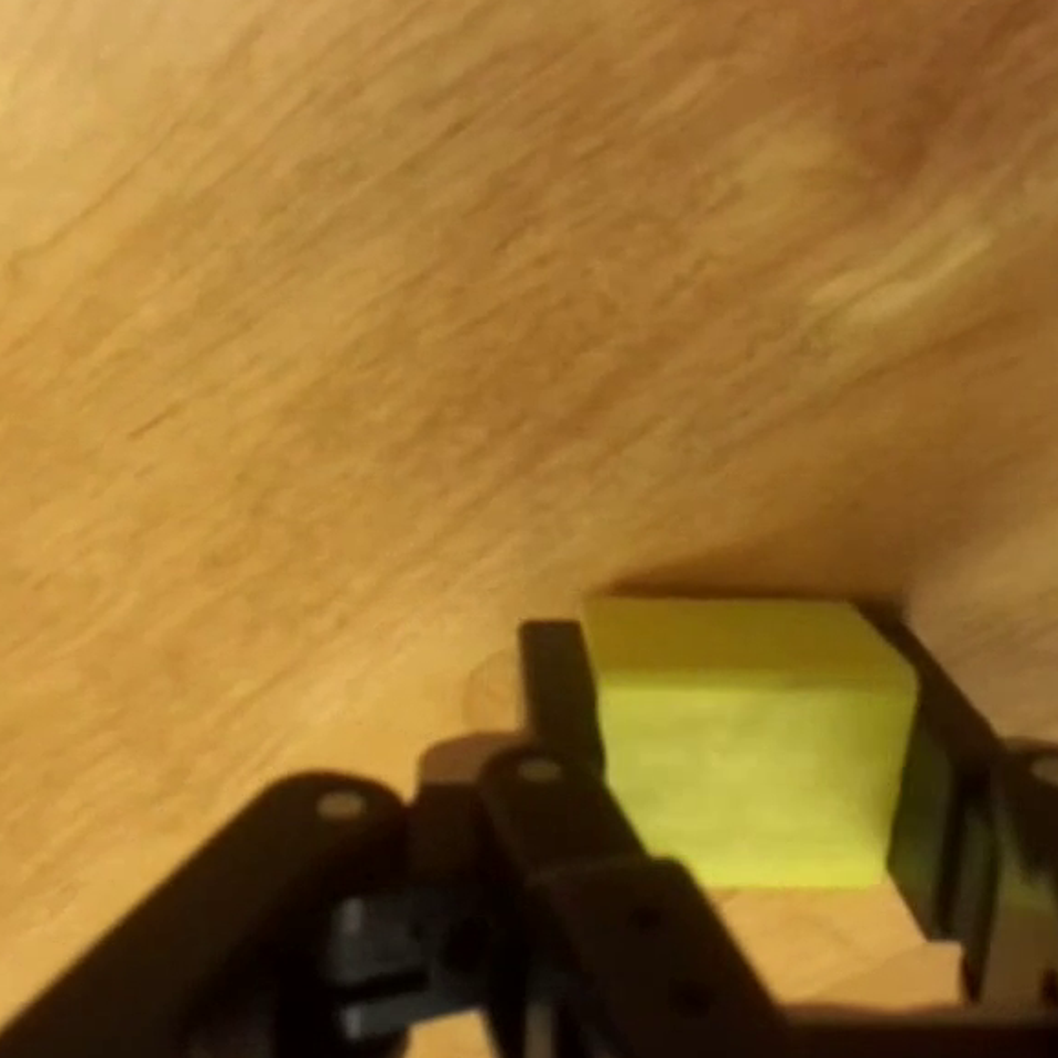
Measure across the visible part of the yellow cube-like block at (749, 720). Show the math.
Physical size ~ 3.5 cm
Edges: (747, 888), (751, 599)
Size in pixels = sqrt((751 - 747)**2 + (888 - 599)**2) = 289 px
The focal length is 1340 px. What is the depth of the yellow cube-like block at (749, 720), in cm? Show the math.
Distance = focal length * physical size / size in pixels = 1340 * 3.5 / 289 = 16.2 cm
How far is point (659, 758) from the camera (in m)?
0.15
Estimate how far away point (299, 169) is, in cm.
16.1
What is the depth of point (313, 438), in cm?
17.7
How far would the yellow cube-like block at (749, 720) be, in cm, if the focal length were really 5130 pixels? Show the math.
Distance = focal length * physical size / size in pixels = 5130 * 3.5 / 289 = 62.1 cm
